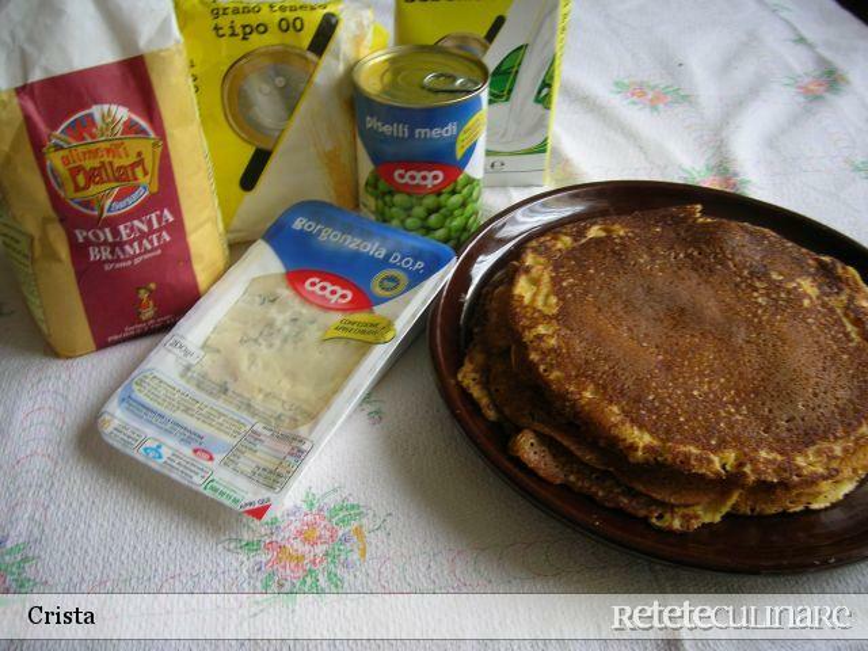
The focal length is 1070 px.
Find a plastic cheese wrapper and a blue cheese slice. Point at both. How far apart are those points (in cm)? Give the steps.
Plastic cheese wrapper: at (277, 356), depth ≈ 55.0 cm
Blue cheese slice: at (275, 356), depth ≈ 54.9 cm
Difference across the image ≈ 0.1 cm
Depth difference = 55.0 - 54.9 = 0.1 cm
Straight-line distance = √(difference across the image² + depth difference²) = √(0.1² + 0.1²) = 0.1 cm
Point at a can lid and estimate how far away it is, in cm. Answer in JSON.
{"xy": [421, 75], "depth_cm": 59.0}
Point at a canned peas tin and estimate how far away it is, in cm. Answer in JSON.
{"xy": [421, 140], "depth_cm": 56.7}
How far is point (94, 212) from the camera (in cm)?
52.9
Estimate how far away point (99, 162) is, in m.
0.521
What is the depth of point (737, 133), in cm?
75.0
